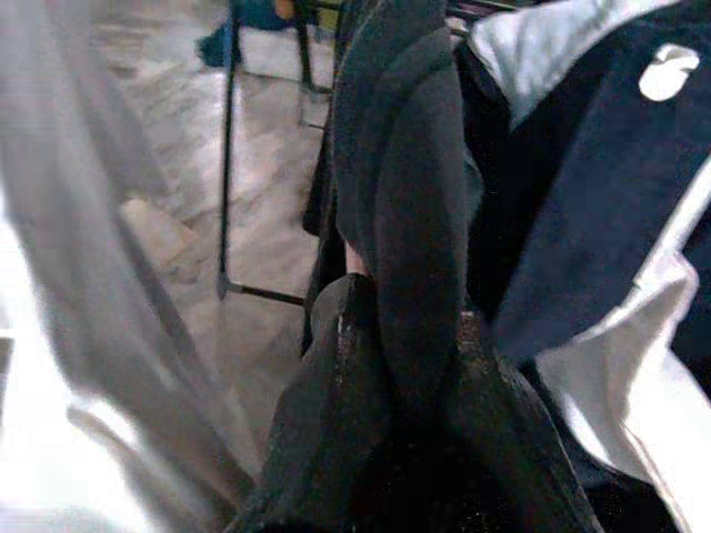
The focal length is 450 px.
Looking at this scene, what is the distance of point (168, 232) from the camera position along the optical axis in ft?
3.310

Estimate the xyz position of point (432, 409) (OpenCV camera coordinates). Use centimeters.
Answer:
(1.1, 2.1, 6.2)

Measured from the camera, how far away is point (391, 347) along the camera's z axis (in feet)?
0.209

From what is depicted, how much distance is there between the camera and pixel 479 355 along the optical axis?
0.062 meters

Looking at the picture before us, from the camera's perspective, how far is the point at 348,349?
0.202 feet

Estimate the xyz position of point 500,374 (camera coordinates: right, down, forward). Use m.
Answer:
(0.020, 0.015, 0.061)

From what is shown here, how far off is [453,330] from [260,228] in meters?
1.021

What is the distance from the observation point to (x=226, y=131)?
0.872 m

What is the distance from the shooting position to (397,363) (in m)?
0.064

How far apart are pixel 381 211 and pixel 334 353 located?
20 millimetres

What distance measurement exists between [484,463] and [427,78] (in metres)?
0.050

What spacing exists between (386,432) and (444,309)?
0.059 ft

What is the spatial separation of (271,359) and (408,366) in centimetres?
85.1

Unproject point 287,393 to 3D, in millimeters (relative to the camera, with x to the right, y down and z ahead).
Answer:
(-10, 19, 64)

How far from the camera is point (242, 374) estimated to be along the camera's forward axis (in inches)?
33.75

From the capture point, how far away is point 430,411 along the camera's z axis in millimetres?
63

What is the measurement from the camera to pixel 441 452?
6.0 centimetres
